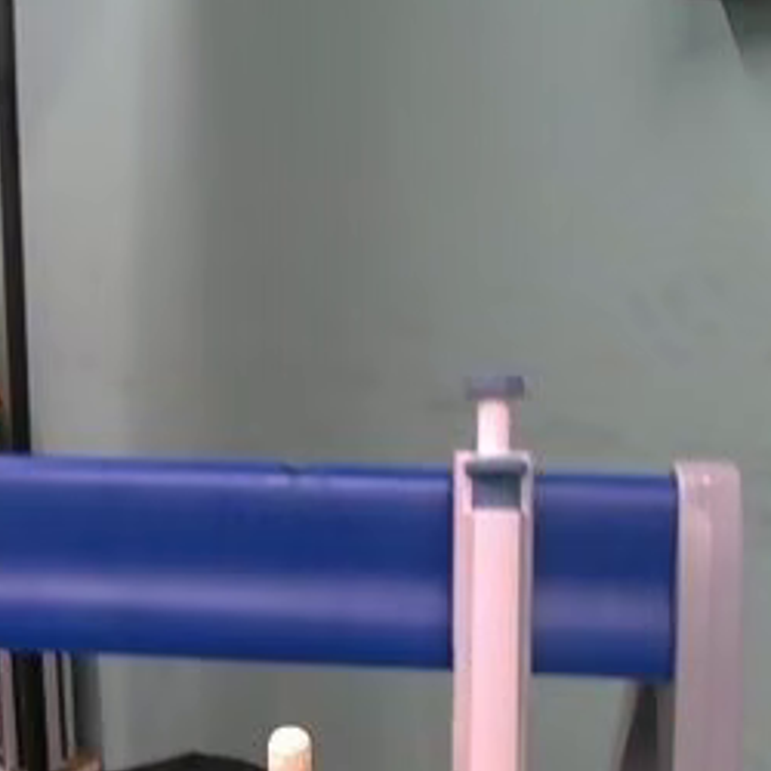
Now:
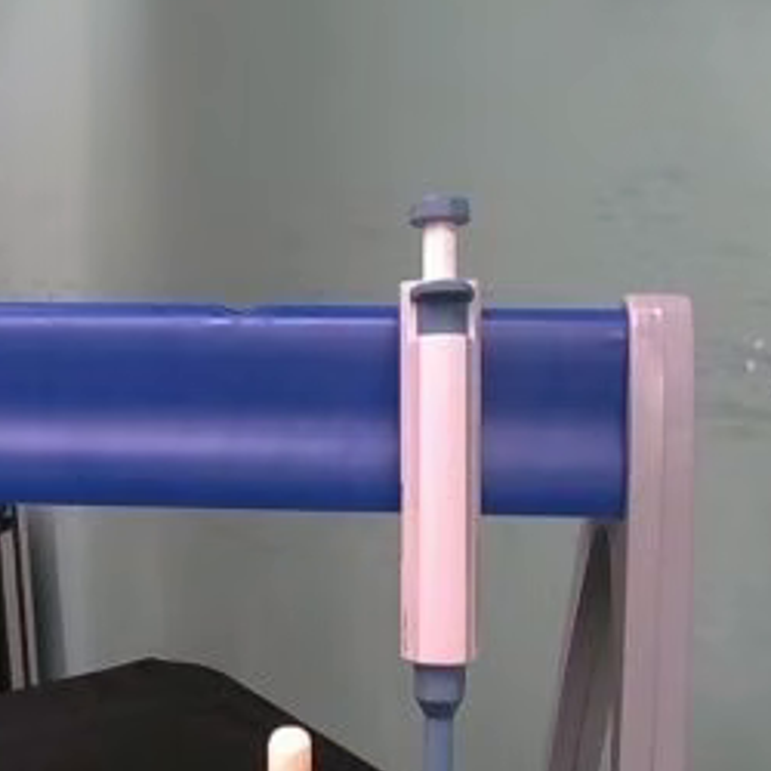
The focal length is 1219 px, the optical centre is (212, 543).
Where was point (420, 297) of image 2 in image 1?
[475, 473]
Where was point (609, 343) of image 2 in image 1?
[658, 511]
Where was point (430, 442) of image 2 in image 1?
[482, 615]
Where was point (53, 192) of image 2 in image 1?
[99, 265]
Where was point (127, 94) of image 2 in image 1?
[175, 174]
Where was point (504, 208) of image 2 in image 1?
[548, 308]
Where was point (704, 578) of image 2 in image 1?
[746, 684]
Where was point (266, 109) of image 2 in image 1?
[312, 198]
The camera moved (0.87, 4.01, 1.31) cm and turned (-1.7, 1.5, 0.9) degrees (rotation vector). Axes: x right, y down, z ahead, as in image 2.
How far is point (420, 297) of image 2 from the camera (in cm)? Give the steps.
Same point in image 1: (475, 473)
Lens distortion: small
With the camera's turn undone = (475, 473) rotated by (1.7, -1.5, -0.9) degrees = (441, 433)
Parallax in y = 433 - 297 = 136 px
Pixels from centre = 433 - 543 = -110 px
Depth = (focal length × move down - pixels from centre × move ahead) / parallax = (1219 × 4.01 - (-110) × 1.31) / 136 = (4888.19 - (-144.1)) / 136 = 5032.29 / 136 = 37.0 cm
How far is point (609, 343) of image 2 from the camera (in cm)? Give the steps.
Same point in image 1: (658, 511)
Lens distortion: small
With the camera's turn undone = (658, 511) rotated by (1.7, -1.5, -0.9) degrees = (622, 469)
Parallax in y = 469 - 343 = 126 px
Pixels from centre = 469 - 543 = -74 px
Depth = (focal length × move down - pixels from centre × move ahead) / parallax = (1219 × 4.01 - (-74) × 1.31) / 126 = (4888.19 - (-96.94)) / 126 = 4985.13 / 126 = 39.6 cm
